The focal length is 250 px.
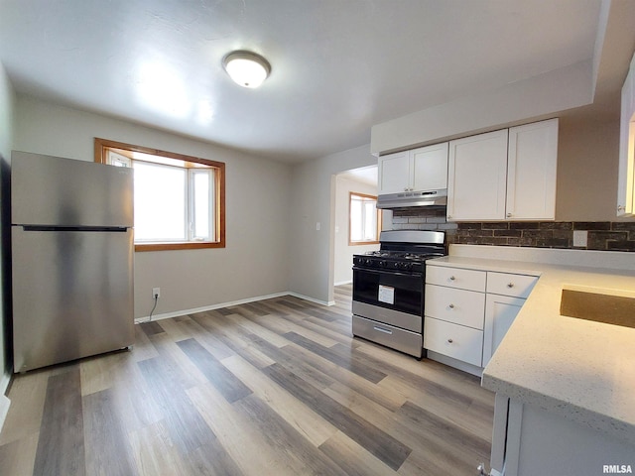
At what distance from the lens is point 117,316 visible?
231cm

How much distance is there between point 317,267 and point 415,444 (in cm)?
286

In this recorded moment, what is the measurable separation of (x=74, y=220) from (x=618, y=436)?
3058 millimetres

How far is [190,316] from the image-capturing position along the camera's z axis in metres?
3.32

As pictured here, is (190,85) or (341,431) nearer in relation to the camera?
(341,431)

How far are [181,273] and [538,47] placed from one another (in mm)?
3995

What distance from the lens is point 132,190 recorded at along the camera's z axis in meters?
2.37

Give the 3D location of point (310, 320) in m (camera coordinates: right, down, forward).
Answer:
(-0.10, 1.06, 3.24)

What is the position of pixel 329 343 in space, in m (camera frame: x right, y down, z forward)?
(0.13, 1.08, 2.61)

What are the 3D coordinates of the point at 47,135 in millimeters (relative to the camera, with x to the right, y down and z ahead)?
(-2584, -981, 2426)

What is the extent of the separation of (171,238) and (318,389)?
2782 millimetres

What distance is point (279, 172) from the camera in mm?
4418

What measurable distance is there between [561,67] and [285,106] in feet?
6.92

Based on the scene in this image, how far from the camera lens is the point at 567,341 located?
2.17 ft

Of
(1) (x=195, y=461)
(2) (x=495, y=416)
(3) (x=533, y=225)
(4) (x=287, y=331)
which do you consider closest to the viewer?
(2) (x=495, y=416)

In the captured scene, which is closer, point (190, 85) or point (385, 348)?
point (190, 85)

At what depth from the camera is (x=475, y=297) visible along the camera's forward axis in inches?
79.4

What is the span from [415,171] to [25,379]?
146 inches

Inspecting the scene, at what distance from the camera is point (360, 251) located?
602cm

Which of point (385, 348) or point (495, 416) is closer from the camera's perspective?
point (495, 416)

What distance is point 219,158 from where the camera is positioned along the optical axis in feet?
12.0

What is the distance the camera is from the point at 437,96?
2199 millimetres

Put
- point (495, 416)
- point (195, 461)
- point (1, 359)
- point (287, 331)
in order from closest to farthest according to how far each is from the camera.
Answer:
point (495, 416), point (195, 461), point (1, 359), point (287, 331)
